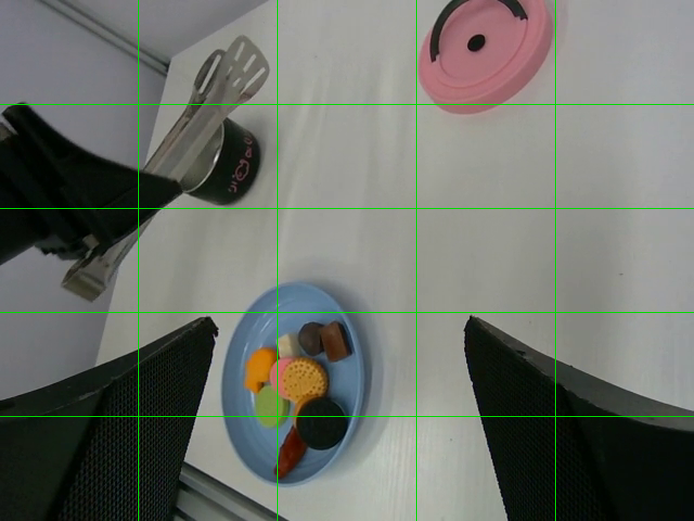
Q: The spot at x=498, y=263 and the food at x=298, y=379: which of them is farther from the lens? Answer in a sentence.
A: It would be the food at x=298, y=379.
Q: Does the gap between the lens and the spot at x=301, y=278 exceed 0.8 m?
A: Nope
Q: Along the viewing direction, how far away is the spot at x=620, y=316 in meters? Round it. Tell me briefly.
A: About 0.28 m.
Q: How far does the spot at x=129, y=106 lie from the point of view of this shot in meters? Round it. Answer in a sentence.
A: It's about 0.88 m away.
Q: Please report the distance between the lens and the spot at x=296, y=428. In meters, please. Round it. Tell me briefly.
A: 0.39 m.
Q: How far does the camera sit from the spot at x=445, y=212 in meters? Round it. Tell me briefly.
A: Looks like 0.39 m.
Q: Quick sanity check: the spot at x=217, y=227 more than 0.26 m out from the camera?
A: Yep
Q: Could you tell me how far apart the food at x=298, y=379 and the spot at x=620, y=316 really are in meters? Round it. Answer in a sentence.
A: I get 0.28 m.
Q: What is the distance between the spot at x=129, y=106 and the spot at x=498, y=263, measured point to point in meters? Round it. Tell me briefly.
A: Roughly 0.85 m.
